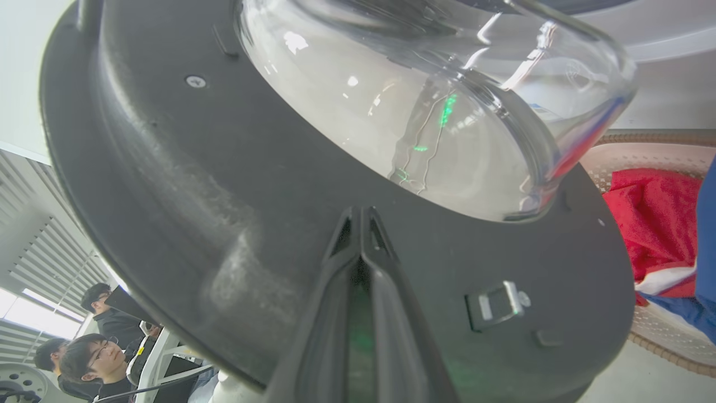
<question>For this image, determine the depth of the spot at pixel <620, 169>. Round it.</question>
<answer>41 cm.</answer>
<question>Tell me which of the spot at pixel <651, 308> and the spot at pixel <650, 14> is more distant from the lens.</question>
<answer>The spot at pixel <651, 308>.</answer>
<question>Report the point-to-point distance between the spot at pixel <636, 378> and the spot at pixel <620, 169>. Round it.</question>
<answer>31 cm.</answer>
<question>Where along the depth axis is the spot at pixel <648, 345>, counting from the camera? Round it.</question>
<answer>38 cm.</answer>
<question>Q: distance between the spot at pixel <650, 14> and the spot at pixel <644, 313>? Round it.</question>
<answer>38 cm.</answer>
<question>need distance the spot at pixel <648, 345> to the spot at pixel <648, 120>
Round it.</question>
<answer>34 cm.</answer>
